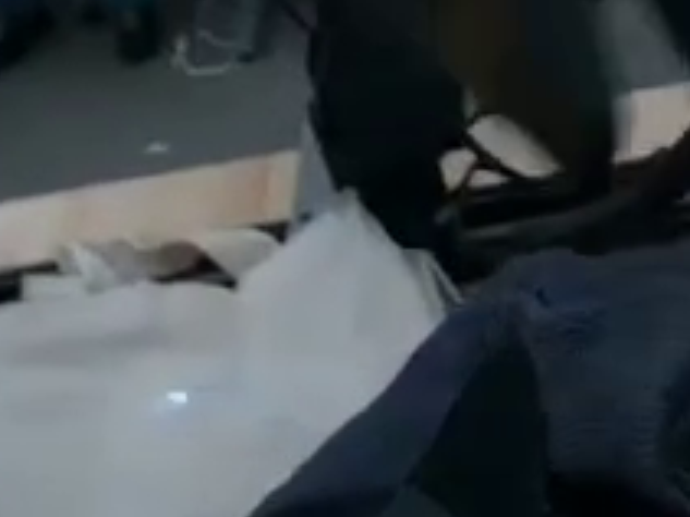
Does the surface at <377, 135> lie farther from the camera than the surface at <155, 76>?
No
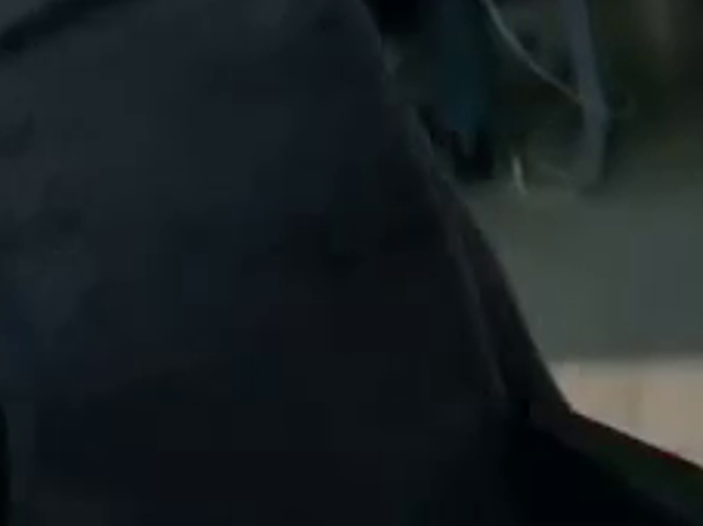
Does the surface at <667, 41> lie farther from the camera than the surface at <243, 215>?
Yes
